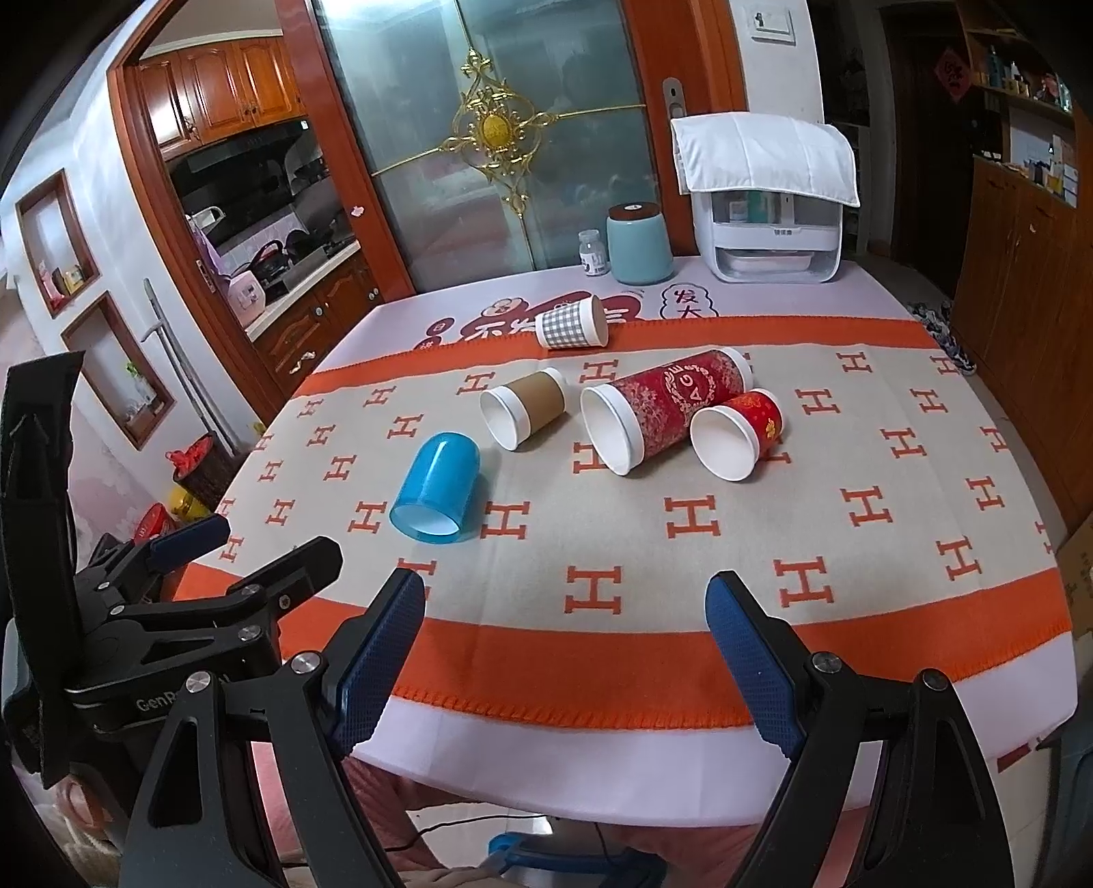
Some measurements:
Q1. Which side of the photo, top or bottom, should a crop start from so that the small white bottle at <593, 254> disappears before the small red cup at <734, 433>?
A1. top

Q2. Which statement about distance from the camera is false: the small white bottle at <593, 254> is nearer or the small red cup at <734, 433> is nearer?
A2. the small white bottle is nearer

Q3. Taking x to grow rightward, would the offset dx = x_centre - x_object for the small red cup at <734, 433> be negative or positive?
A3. negative

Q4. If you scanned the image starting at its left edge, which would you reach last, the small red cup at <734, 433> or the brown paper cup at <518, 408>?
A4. the small red cup

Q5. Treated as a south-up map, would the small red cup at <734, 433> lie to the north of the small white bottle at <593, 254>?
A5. yes

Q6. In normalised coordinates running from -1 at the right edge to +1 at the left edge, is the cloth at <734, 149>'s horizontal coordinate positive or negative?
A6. negative

